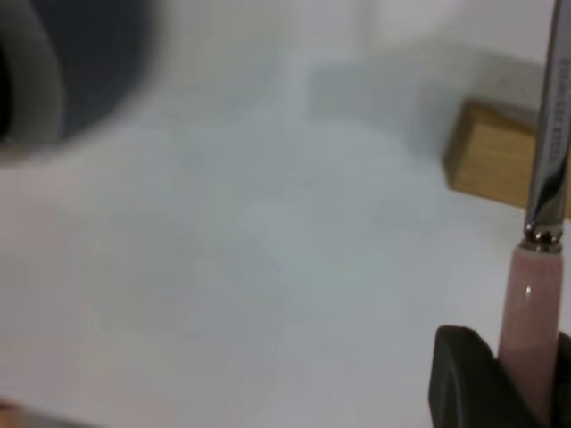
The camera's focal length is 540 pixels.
- is the pink spoon near (533,284) behind the point at (350,127) depth-wise
Write 1 for yes and 0 for no.
- 0
- How far is the point at (111,390) from where the picture was taken (cm)?
- 36.6 cm
- I'd like the distance from the camera to the point at (315,182). Measure in cm.
- 26.6 cm
- Compute the norm of the vector from the pink spoon near (533,284) to the point at (549,14). Measure in cm.
- 14.2 cm
- Please estimate how far the point at (78,293) lies from the point at (315,182). Measure in cm.
- 16.3 cm
- In this image, which is closer: the point at (78,293) or the point at (482,378)?
- the point at (482,378)
- How far is the point at (111,390) from the point at (260,349) (cm)?
- 11.3 cm
